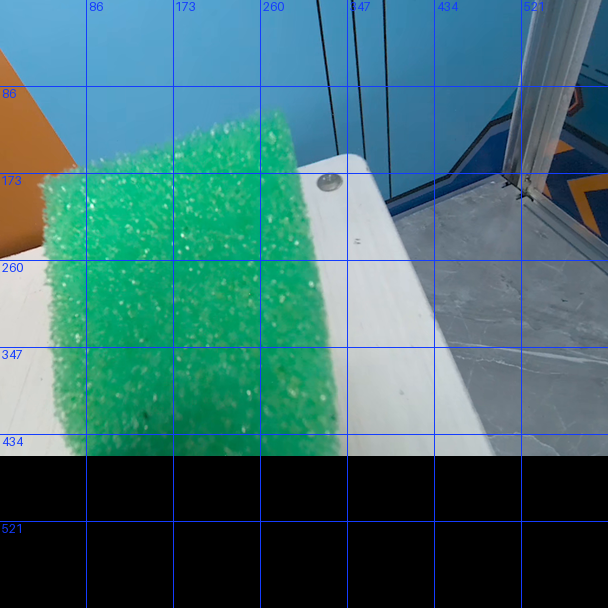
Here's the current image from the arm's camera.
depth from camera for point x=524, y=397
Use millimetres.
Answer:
475mm.
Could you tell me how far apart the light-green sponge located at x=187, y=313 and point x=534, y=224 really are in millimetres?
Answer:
632mm.
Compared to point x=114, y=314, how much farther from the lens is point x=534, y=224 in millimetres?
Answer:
546mm.
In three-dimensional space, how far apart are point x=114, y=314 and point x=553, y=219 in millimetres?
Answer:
654mm.
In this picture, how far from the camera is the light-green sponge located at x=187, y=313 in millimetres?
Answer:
82mm.
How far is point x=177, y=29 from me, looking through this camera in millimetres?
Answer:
413mm.
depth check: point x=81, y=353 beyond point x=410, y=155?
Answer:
No.
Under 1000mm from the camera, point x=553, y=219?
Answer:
Yes.
